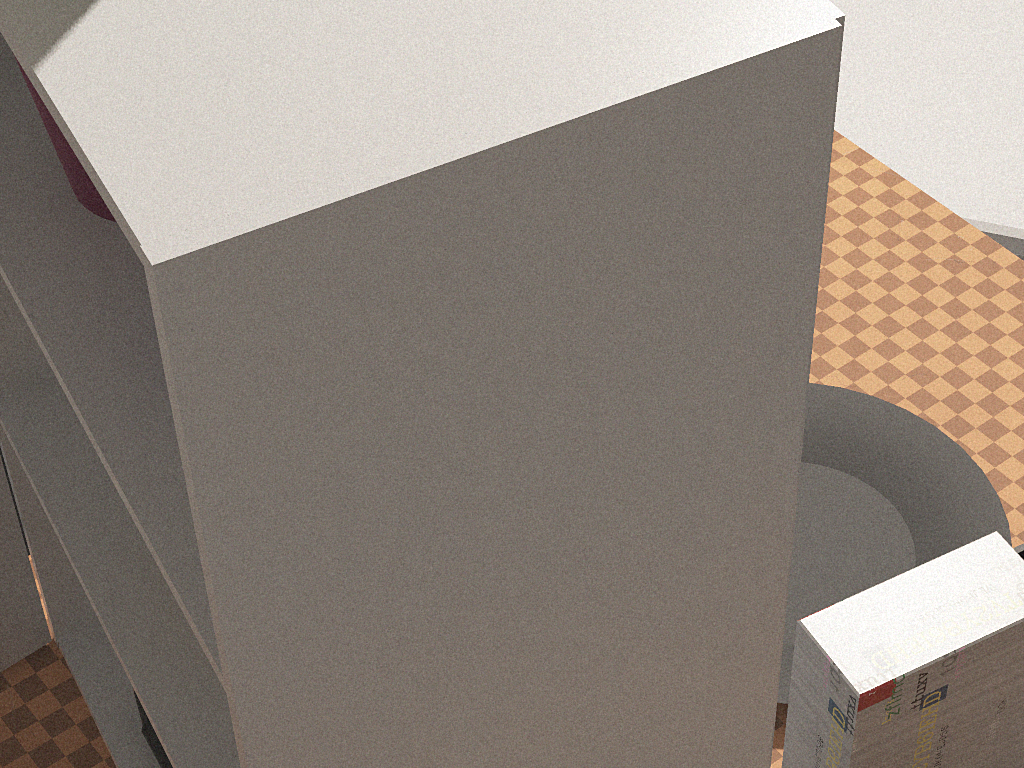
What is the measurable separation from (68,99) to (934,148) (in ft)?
5.112

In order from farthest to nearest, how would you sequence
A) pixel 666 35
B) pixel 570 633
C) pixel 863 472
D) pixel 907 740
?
pixel 863 472, pixel 907 740, pixel 570 633, pixel 666 35

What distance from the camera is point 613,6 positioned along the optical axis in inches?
20.91

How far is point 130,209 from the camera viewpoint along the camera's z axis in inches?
18.96

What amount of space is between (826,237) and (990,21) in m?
1.024

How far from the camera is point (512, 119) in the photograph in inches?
19.69

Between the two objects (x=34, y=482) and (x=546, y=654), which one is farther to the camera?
(x=34, y=482)

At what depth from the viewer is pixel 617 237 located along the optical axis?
0.532 metres

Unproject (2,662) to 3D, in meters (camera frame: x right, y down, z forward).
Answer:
(-0.227, 0.124, 0.975)

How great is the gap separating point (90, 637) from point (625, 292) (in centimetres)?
50.9

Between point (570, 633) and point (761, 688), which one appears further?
point (761, 688)

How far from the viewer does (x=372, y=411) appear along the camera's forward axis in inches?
20.87

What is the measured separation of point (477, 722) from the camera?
636mm

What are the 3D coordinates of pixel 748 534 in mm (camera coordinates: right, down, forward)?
(69, 44, 641)

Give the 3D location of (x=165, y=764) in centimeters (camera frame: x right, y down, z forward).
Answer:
(-14.6, 16.0, 92.1)

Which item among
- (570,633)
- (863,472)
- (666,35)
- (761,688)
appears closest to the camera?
(666,35)

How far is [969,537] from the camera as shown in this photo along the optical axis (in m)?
1.007

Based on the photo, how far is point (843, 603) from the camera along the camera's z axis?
2.527ft

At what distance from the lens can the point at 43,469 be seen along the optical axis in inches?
33.41

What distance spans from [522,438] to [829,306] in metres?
0.599

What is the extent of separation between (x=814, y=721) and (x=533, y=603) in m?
0.209

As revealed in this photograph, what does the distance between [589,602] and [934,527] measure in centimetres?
43.0

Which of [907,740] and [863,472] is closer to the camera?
[907,740]
